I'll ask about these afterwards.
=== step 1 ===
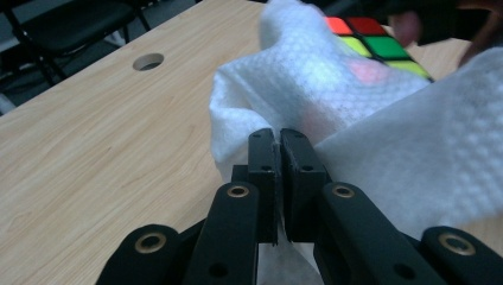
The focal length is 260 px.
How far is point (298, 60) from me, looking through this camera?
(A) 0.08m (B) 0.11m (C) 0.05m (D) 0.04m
B
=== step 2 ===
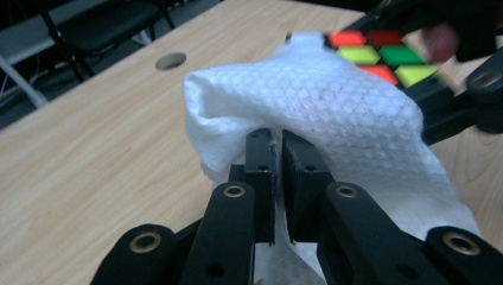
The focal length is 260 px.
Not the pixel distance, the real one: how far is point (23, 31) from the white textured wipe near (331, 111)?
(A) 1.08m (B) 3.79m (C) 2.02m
C
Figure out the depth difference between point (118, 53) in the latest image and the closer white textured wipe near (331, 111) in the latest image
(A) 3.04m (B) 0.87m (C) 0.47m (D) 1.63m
D
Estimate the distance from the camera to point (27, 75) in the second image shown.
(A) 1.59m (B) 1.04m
A
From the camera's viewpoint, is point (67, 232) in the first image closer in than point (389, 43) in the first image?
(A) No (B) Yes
A
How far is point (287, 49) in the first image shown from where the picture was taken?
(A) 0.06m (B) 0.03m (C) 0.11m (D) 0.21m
C
